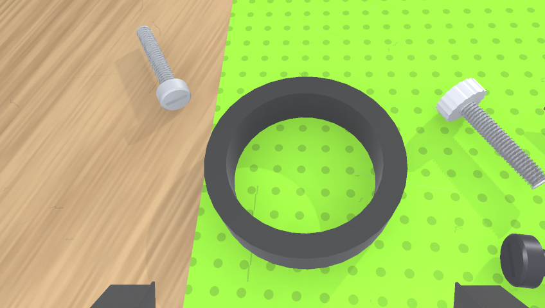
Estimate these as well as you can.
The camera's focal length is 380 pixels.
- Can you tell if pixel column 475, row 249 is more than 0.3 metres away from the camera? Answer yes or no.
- no
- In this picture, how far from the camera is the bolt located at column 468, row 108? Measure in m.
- In camera coordinates, the bolt located at column 468, row 108 has a depth of 0.200 metres.
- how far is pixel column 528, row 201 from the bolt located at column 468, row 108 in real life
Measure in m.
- The distance separating the bolt located at column 468, row 108 and pixel column 528, row 201 is roughly 0.055 metres.
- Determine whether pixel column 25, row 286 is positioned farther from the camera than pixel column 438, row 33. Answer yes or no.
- no
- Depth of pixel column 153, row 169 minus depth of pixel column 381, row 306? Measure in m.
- Behind pixel column 381, row 306, at a greater camera distance, sits pixel column 153, row 169, by 0.043 metres.
